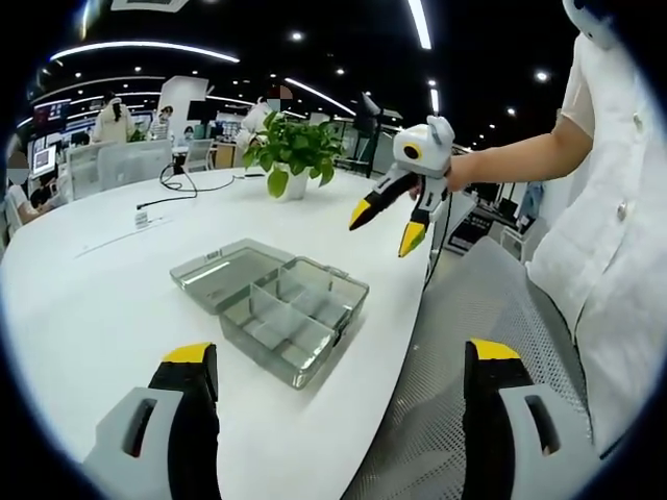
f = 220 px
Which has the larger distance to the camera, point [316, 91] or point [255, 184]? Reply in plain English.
That would be point [316, 91].
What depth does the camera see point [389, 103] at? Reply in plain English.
The camera is 4442 millimetres from point [389, 103].
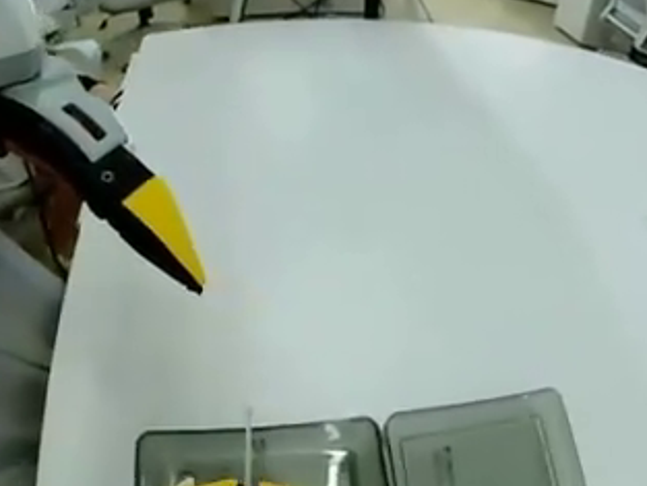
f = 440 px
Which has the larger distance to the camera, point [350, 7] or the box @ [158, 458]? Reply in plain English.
That would be point [350, 7].
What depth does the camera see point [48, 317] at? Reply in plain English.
The camera is 274 millimetres from point [48, 317].
